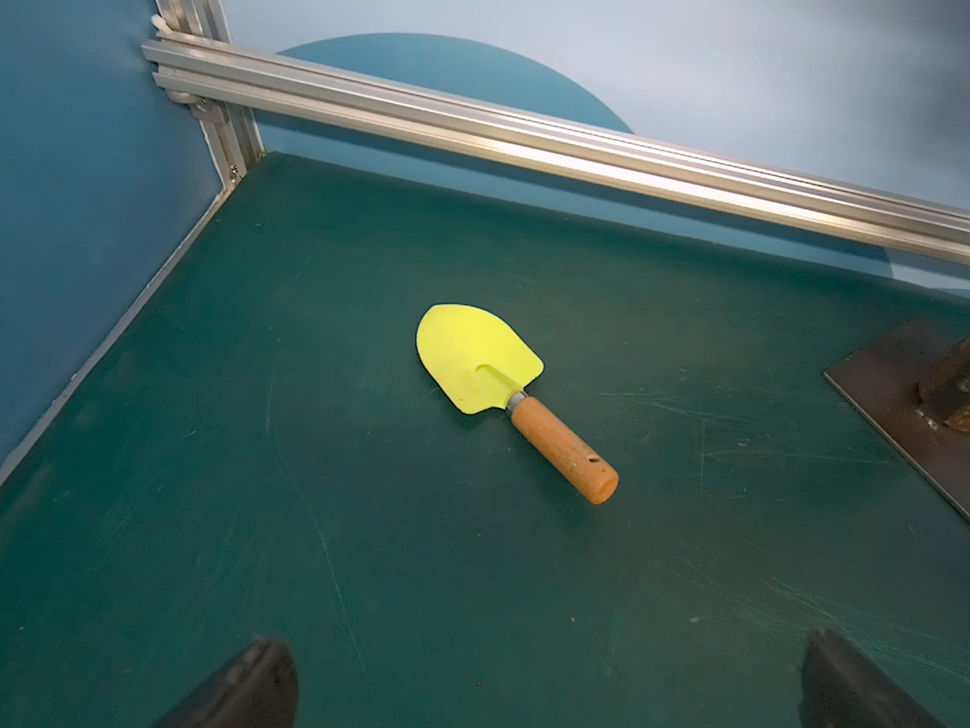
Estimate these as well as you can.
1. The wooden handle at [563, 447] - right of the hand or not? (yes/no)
Yes.
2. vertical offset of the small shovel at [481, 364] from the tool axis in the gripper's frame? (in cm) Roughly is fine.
In the tool frame, the vertical correction needed to align with the small shovel at [481, 364] is 9 cm down.
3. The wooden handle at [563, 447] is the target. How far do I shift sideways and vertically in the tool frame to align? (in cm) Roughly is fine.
The in-plane displacement from the gripper axis to the wooden handle at [563, 447] amounts to 1 cm right and 10 cm down.
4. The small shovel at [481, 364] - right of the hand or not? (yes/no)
No.
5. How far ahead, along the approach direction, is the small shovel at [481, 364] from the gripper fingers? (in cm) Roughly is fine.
The fingertips would draw level with the small shovel at [481, 364] after a forward move of 26 cm.
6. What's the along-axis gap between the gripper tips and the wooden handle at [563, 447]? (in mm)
The along-axis distance from the fingertips to the wooden handle at [563, 447] works out to 190 mm.
